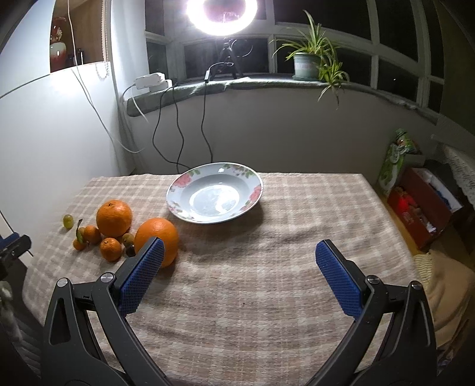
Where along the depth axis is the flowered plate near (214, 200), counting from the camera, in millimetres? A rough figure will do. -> 348
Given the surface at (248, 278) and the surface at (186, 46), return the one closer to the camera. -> surface at (248, 278)
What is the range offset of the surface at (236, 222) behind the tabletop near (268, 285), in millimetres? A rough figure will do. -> 96
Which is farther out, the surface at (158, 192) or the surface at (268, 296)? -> surface at (158, 192)
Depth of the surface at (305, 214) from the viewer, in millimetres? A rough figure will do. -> 309
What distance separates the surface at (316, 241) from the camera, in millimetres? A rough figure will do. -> 258
